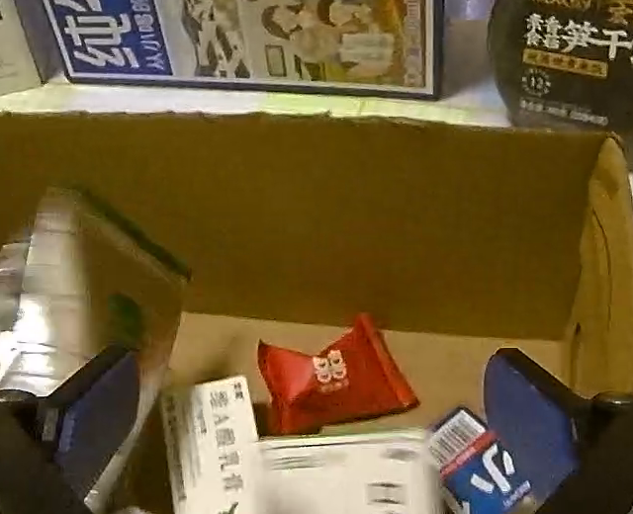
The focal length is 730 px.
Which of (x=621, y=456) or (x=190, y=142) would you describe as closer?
(x=621, y=456)

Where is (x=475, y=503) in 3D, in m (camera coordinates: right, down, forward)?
(0.059, 0.094, 0.265)

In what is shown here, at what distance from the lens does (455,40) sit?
0.51 metres

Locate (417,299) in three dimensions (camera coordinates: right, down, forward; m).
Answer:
(0.045, 0.019, 0.332)

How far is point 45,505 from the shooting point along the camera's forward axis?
0.226 feet

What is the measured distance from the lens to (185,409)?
30.3 cm

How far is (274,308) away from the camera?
357mm

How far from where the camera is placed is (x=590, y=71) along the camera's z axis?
0.39 m

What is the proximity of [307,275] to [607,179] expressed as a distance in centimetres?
14.3

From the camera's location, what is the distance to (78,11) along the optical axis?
475 millimetres

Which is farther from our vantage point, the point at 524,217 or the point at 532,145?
the point at 524,217

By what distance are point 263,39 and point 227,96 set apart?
0.05 metres

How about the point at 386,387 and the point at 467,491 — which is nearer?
the point at 467,491

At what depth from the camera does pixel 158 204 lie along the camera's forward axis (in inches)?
12.36

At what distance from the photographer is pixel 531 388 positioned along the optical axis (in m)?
0.11

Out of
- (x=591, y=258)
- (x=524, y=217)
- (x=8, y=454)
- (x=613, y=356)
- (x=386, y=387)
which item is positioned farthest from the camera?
(x=386, y=387)

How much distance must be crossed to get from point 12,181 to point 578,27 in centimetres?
30.7

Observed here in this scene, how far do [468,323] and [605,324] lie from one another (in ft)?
0.38

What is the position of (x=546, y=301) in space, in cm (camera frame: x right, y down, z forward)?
(10.1, 2.1, 31.7)

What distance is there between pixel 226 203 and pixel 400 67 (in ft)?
0.68

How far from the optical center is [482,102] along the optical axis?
46.8cm

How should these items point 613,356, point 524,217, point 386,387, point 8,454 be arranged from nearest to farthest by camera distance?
1. point 8,454
2. point 613,356
3. point 524,217
4. point 386,387

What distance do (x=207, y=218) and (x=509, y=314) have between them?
14.2 centimetres
